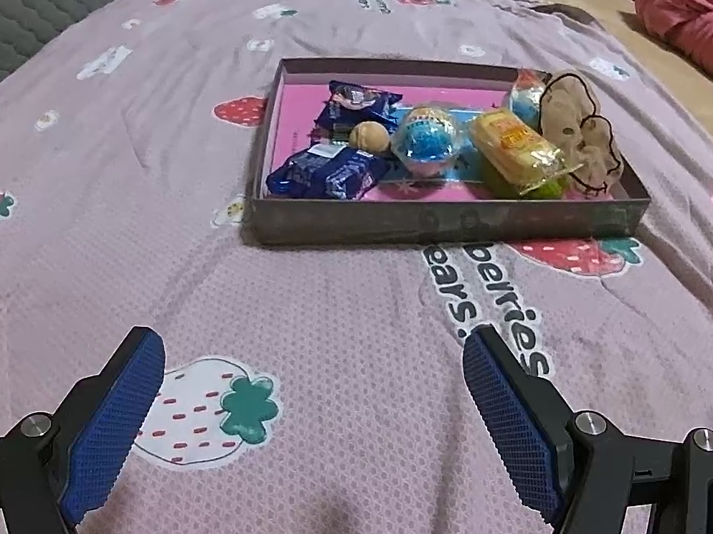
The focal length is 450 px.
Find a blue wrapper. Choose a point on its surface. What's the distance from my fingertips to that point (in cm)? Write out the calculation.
Where the fingertips would meet: pixel (316, 327), depth ≈ 13.1 cm
Blue wrapper: pixel (338, 173), depth ≈ 30.2 cm
Forward = object depth − fingertip depth = 30.2 − 13.1 = 17.1 cm
Right of the fingertips ≈ 1.5 cm
Down from the fingertips ≈ -6.1 cm
Total distance = √(forward² + right² + down²) = √(17.1² + 1.5² + (-6.1)²) = 18.2 cm
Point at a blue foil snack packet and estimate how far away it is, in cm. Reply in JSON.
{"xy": [351, 105], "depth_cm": 37.5}
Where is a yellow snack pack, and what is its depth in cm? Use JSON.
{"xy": [526, 160], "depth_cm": 28.5}
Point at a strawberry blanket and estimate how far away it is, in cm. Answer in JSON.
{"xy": [315, 490], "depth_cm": 16.4}
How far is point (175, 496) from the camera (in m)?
0.157
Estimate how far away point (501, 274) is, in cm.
26.9
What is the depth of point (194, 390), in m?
0.200
